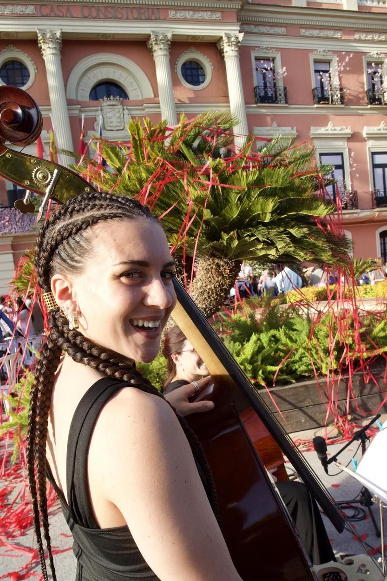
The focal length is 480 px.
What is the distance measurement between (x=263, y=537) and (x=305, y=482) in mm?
373

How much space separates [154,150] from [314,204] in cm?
112

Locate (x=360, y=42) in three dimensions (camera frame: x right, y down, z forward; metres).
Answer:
(8.13, -11.85, 25.36)

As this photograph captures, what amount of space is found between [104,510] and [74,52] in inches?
913

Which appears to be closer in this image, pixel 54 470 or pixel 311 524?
pixel 54 470

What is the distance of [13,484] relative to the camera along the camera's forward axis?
4807mm

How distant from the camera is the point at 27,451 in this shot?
3.72 ft

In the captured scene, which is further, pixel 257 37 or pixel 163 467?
pixel 257 37

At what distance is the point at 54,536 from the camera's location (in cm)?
355

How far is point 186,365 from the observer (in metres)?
2.37

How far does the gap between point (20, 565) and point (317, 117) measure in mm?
24578

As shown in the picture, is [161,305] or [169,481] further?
[161,305]

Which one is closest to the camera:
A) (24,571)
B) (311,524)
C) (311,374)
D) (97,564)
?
(97,564)

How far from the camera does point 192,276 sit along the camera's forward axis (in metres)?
3.30

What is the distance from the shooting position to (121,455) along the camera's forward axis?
2.66ft

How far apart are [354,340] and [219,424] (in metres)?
4.24

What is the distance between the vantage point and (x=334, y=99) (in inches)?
975

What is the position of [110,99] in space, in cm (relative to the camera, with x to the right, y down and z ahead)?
(-344, -775, 2131)

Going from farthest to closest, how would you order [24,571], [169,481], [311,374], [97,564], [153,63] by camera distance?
[153,63] → [311,374] → [24,571] → [97,564] → [169,481]

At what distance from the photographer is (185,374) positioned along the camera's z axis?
236 cm

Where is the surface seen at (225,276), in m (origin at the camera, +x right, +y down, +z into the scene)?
(0.23, -0.09, 3.51)

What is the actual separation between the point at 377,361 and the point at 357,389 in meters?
0.47

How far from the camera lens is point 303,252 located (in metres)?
3.40
